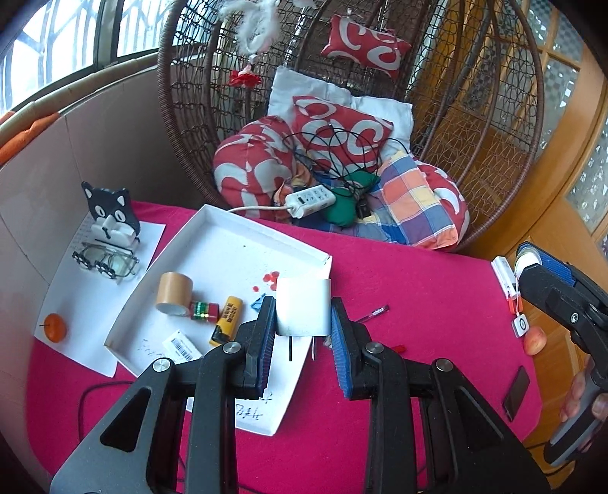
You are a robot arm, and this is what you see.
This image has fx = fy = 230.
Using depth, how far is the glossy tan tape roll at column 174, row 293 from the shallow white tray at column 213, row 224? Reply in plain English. About 18.0 cm.
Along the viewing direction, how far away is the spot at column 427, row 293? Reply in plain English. The depth is 45.5 cm.
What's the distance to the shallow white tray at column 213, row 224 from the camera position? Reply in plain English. I'd estimate 42.3 cm.
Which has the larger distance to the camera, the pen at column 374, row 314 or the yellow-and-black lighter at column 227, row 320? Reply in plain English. That would be the pen.
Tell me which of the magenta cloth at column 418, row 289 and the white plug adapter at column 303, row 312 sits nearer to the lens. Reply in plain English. The closer one is the white plug adapter.
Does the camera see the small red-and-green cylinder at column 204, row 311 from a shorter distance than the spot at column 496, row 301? yep
